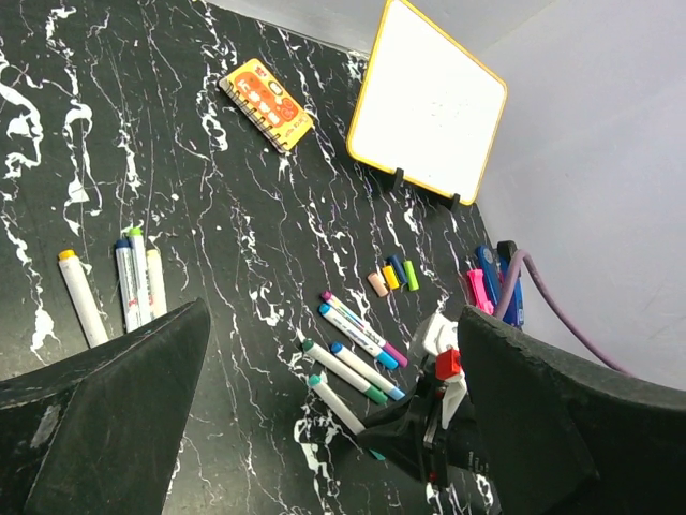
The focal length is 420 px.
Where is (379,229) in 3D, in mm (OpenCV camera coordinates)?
(61, -43, 578)

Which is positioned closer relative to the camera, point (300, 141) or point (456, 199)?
point (300, 141)

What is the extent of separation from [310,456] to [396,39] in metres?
0.500

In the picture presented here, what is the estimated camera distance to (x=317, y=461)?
1.302 ft

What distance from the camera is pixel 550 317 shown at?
0.764 metres

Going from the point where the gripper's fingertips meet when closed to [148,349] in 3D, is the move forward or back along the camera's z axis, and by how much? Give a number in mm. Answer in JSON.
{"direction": "back", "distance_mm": 47}

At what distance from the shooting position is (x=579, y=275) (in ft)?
2.387

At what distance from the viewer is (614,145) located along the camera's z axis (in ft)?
2.221

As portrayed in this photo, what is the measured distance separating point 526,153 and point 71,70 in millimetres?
716

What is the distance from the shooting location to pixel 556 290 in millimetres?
754

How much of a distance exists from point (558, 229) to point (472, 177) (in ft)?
0.636

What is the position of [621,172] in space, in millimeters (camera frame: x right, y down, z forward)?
(463, -143, 674)

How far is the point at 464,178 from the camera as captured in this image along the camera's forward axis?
68.9 cm

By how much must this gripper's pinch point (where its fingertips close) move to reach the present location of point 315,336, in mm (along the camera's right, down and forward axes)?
(-19, 61, 294)

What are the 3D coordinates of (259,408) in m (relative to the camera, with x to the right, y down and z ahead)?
(-0.067, 0.132, 0.375)

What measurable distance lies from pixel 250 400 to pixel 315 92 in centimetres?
41.6

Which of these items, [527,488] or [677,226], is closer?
[527,488]

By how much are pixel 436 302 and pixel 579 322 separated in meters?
0.309

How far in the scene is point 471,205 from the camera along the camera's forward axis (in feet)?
2.591

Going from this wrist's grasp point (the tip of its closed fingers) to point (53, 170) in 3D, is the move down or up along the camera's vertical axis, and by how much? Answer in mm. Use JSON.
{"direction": "up", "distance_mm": 89}

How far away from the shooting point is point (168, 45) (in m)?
0.438

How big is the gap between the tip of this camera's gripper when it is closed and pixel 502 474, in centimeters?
7.1

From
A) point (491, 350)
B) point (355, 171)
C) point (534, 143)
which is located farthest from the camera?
point (534, 143)

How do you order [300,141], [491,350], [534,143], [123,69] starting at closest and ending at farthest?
[491,350]
[123,69]
[300,141]
[534,143]

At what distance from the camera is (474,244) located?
2.450 feet

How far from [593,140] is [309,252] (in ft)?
1.795
